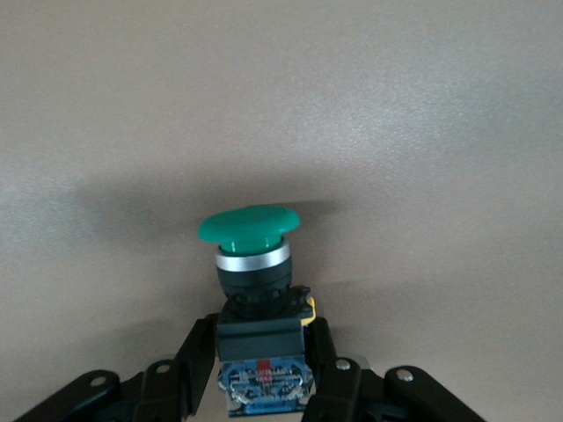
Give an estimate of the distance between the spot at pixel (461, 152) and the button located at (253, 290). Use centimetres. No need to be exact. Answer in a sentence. That's roughly 10 cm.
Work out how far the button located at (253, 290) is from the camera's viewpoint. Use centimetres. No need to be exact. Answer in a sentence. It's roughly 13 cm from the lens.
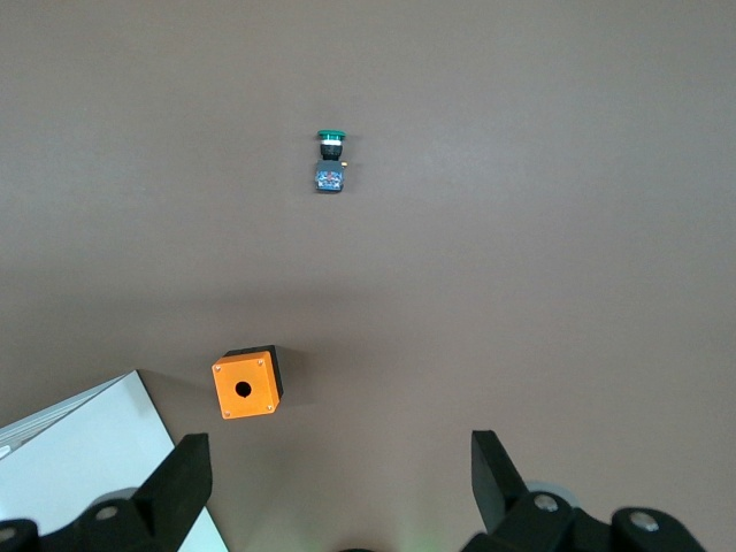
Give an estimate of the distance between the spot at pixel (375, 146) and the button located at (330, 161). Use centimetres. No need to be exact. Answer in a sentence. That's roughly 7 cm.
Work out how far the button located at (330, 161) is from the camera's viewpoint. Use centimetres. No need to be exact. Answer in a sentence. It's roughly 60 cm from the lens.
